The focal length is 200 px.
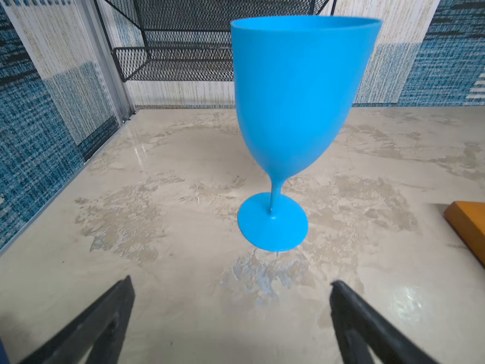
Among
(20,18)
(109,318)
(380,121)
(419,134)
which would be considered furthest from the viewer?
(380,121)

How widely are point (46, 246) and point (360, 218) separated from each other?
33.0cm

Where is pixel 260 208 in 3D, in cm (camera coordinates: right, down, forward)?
(1.9, 2.7, 23.5)

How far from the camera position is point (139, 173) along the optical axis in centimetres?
28.3

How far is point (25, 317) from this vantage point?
6.06 inches

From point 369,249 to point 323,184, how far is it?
87mm

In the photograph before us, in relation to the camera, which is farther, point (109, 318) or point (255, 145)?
point (255, 145)

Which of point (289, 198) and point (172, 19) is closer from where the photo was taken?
point (289, 198)

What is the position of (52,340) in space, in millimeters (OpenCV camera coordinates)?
(-57, 45, 59)

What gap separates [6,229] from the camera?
10.01 inches

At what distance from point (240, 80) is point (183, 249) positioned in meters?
0.154

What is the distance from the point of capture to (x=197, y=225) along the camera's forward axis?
0.720ft

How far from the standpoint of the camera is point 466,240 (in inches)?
8.16

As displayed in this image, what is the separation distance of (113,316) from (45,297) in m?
0.150

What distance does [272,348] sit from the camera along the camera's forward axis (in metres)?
0.147

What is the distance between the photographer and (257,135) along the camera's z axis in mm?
132

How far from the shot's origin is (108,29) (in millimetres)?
384
